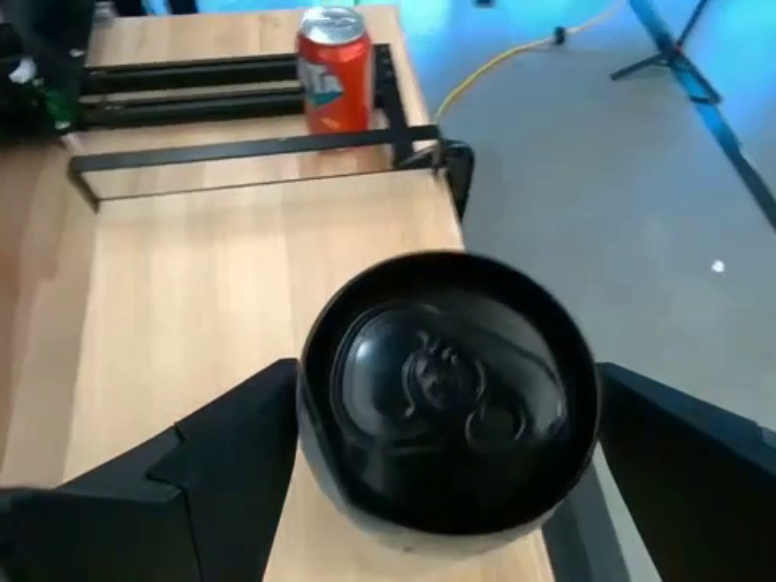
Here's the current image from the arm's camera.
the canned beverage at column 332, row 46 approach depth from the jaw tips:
37.2 cm
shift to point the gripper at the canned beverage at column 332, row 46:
Left by 7.4 cm and up by 9.3 cm
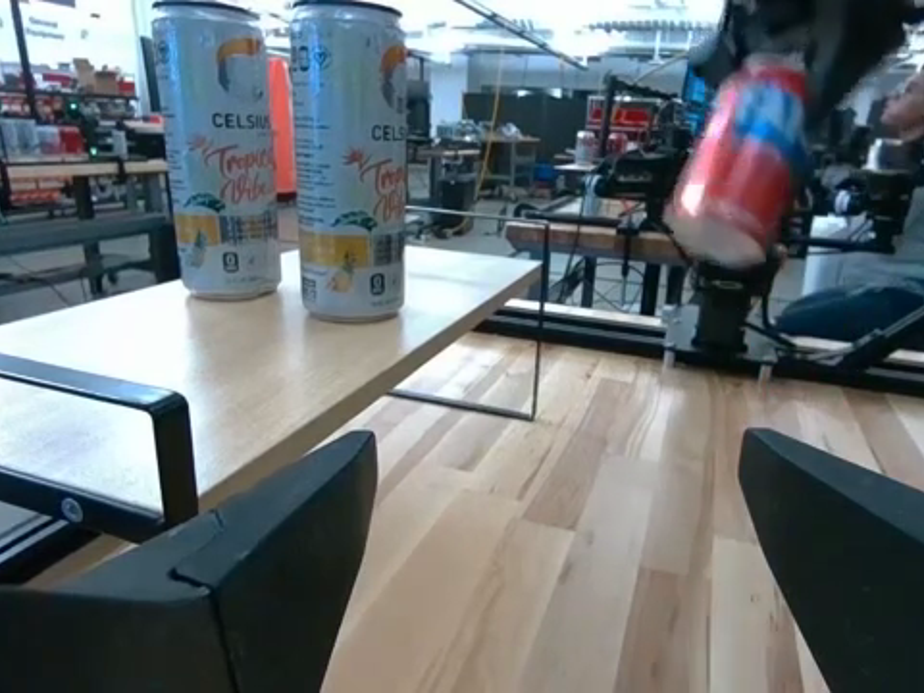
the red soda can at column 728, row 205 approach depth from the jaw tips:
29.7 cm
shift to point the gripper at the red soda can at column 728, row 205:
Right by 12.5 cm and up by 0.9 cm
